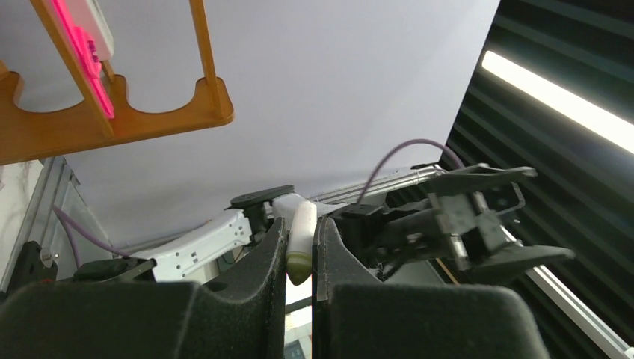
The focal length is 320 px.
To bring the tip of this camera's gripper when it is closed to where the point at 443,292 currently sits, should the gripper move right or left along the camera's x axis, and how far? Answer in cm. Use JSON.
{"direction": "right", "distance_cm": 2.0}

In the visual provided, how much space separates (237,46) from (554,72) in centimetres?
260.6

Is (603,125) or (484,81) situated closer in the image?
(603,125)

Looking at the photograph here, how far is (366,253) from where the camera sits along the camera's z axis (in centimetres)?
42.2

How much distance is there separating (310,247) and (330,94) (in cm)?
65.1

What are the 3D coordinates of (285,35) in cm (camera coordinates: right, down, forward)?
(-6.4, -27.4, 60.0)

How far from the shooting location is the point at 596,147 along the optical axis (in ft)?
7.421

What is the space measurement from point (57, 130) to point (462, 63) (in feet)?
2.716

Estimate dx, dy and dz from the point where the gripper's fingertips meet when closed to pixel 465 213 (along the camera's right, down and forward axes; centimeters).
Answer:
(14.7, 1.0, 16.1)

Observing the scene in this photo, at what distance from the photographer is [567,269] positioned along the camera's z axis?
2676mm

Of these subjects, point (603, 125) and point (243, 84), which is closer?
point (243, 84)

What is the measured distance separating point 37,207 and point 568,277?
3401 mm

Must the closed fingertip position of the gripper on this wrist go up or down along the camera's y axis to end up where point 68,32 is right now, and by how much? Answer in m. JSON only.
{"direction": "up", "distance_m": 0.170}

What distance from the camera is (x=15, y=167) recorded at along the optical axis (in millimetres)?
462

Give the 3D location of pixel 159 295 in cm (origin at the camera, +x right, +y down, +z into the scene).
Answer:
(-1.7, 1.2, 3.3)

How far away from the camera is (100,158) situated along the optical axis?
63.6cm

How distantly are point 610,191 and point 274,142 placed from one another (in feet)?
8.520

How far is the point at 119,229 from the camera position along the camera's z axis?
778 mm

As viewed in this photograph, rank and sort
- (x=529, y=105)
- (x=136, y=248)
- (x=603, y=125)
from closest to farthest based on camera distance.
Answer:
(x=136, y=248)
(x=603, y=125)
(x=529, y=105)

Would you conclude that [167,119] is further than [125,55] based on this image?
No

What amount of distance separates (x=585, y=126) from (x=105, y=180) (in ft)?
8.887

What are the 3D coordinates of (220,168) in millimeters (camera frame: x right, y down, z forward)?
(-234, -35, 763)

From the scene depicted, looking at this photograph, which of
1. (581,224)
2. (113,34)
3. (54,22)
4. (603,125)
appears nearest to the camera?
(54,22)

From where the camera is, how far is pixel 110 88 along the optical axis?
1.490ft

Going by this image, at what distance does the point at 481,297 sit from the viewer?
3.3 cm

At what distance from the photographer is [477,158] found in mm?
3337

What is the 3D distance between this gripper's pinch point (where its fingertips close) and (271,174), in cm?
69.7
